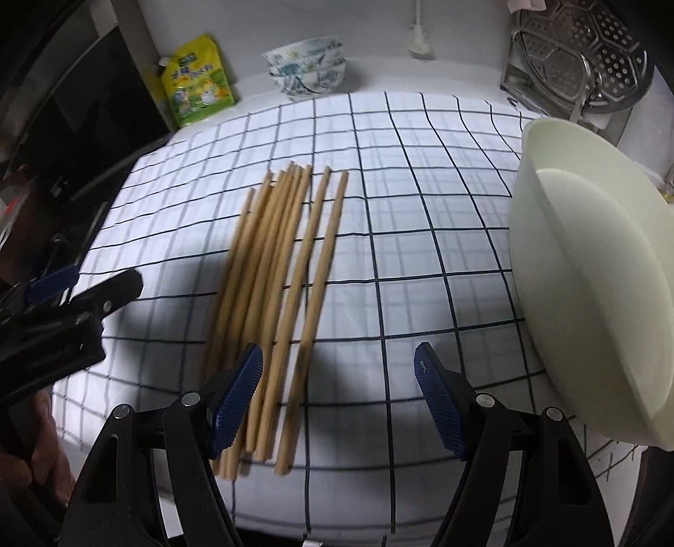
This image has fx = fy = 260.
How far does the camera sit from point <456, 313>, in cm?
15 cm
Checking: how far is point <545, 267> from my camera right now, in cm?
10 cm
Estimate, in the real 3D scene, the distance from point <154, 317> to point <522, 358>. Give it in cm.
28 cm
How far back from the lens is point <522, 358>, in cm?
13 cm
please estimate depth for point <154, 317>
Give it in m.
0.18 m
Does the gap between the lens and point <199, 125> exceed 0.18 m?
yes
